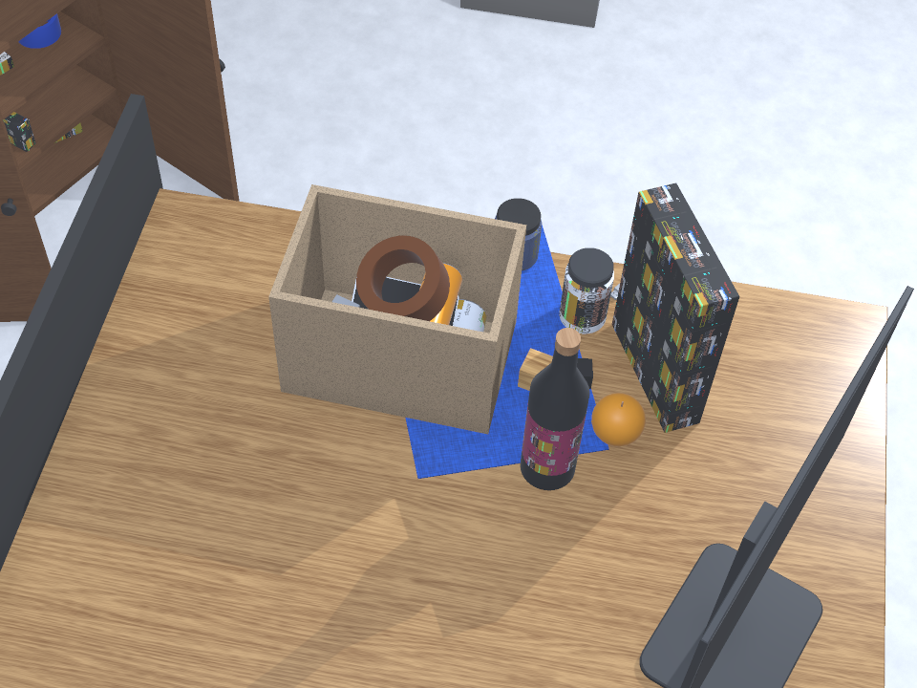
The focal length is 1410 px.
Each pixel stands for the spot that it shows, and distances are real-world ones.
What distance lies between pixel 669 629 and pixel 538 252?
621mm

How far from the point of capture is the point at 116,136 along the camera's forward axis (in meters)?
2.017

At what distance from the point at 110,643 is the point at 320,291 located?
1.944 feet

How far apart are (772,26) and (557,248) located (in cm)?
91.6

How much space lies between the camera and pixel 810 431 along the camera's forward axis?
1986mm

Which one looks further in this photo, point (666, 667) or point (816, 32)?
point (816, 32)

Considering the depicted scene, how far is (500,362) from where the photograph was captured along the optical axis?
1916 millimetres

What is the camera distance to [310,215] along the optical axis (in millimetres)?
1912

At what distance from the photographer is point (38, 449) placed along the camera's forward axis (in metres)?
1.884

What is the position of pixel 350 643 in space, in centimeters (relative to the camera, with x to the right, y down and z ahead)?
(-13.7, 37.8, 177.9)

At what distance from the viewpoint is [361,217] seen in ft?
6.385

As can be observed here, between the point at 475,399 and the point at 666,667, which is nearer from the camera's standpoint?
the point at 666,667

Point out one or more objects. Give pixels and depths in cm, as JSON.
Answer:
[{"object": "box", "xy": [672, 307], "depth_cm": 182.7}]

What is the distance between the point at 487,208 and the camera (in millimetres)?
3103

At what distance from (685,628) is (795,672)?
0.146m

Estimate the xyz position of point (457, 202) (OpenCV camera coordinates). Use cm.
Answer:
(-0.3, -31.3, 311.2)

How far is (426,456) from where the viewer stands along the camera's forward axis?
76.41 inches

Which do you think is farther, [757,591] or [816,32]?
[816,32]
